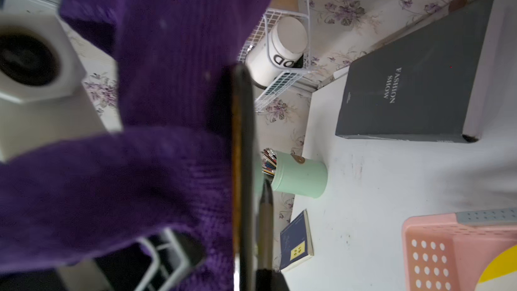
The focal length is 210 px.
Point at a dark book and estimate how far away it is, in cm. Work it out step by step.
Position in the image: (416, 88)
Endpoints: (365, 55), (489, 79)
Span in the image = sqrt((489 - 365)^2 + (79 - 55)^2) = 126 px
Physical span: about 22.8 cm
Distance = focal length * physical span / span in the image = 210 * 22.8 / 126 = 38.0 cm
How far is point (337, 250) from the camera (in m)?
0.516
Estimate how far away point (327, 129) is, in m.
0.653
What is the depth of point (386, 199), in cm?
41.2
